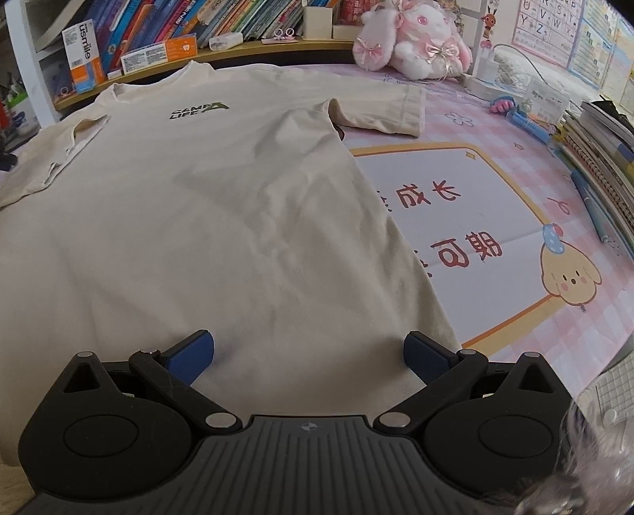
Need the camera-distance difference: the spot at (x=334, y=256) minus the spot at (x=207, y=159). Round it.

-6 cm.

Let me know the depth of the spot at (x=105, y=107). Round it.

35 cm.

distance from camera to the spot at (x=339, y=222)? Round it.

19 cm.

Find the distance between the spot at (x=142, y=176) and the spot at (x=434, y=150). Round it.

29 cm.

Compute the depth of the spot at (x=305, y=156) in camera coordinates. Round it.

24 cm.

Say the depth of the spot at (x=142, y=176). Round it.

23 cm.

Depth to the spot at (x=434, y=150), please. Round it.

27 cm.

